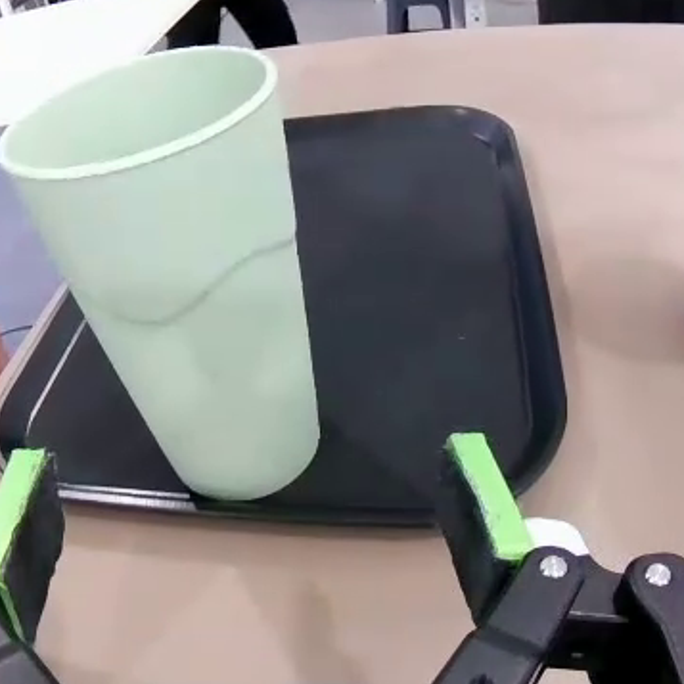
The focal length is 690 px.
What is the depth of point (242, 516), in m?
0.264
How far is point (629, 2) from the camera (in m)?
1.393
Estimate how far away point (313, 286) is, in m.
0.373
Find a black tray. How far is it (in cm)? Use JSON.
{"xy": [418, 250], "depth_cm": 37.9}
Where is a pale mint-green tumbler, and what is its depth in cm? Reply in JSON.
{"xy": [150, 173], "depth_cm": 16.3}
